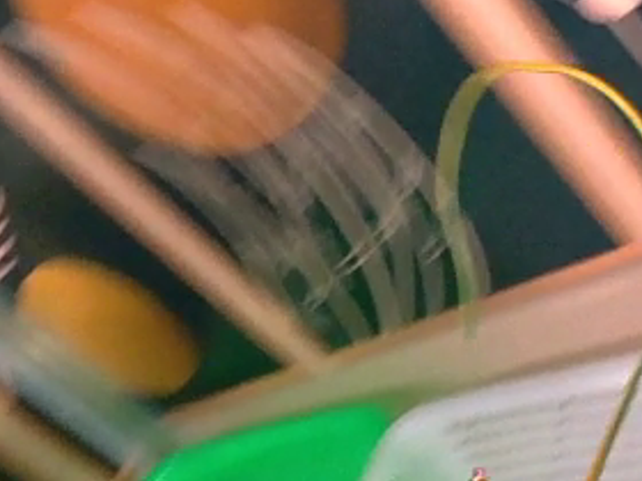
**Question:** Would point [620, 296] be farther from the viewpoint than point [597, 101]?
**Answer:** Yes.

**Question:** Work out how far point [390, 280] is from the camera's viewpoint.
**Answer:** About 71.0 cm.

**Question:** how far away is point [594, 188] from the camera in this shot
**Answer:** About 57.7 cm.

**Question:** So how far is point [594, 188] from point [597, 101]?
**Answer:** About 6.9 cm.

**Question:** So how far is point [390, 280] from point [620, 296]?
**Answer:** About 17.9 cm.

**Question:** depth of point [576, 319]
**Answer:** About 65.7 cm.

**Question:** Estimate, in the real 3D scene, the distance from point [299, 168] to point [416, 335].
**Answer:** About 18.3 cm.

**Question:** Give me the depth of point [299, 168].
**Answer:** About 65.8 cm.

